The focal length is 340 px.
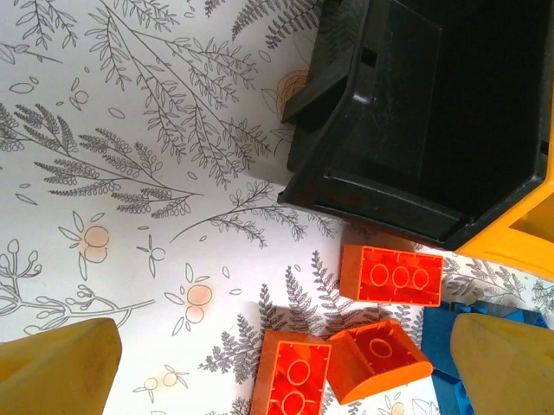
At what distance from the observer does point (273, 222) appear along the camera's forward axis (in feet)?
0.640

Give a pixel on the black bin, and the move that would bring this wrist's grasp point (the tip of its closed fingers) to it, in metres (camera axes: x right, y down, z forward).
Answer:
(416, 111), offset (0.096, -0.103, 0.146)

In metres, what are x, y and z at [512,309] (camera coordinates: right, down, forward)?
(0.159, 0.070, 0.229)

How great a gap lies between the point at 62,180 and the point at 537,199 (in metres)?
0.240

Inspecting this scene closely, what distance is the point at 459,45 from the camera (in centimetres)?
23.5

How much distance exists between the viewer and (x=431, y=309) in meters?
0.229

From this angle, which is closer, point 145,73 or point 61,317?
point 61,317

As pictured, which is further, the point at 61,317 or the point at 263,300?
the point at 263,300

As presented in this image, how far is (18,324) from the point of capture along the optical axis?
0.479 ft

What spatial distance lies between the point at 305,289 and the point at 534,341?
0.136 metres

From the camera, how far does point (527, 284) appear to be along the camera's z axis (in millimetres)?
280

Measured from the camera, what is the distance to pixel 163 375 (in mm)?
167

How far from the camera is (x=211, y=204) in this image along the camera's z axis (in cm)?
18.2

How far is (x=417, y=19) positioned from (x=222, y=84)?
161 millimetres

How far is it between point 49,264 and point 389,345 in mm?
181

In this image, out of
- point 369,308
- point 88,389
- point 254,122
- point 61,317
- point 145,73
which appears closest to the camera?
point 88,389

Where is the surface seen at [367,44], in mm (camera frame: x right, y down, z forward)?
(34, -64, 130)

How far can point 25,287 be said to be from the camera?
0.485 feet

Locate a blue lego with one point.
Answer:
(447, 356)
